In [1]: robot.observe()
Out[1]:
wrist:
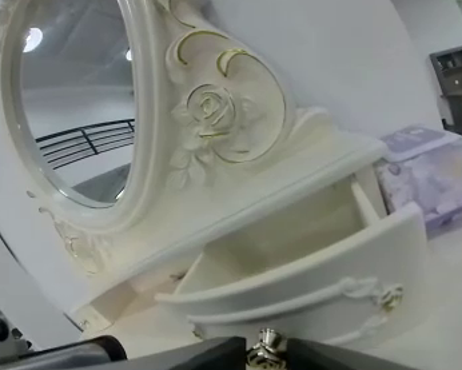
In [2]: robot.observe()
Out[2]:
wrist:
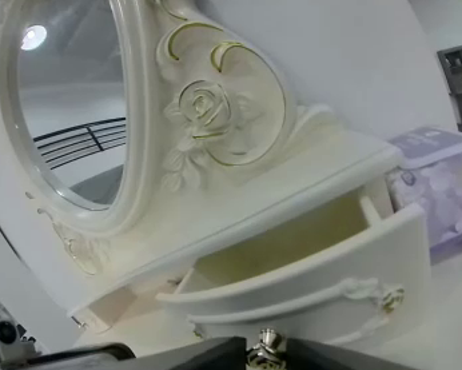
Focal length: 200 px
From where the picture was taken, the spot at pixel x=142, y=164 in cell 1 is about 12.2 in away.
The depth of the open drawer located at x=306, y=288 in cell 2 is 3.2 in.
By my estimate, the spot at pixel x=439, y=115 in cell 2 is 6.9 in from the camera.
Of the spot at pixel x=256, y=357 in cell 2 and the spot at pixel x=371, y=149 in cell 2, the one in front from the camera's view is the spot at pixel x=256, y=357 in cell 2.
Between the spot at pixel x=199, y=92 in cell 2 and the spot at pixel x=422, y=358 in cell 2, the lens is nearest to the spot at pixel x=422, y=358 in cell 2.
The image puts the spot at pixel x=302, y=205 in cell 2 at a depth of 4.0 in.
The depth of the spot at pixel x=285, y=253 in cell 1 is 6.5 in.
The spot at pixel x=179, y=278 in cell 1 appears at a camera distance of 14.5 in.
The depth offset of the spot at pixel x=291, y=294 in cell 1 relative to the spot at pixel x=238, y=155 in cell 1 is -7.4 in.
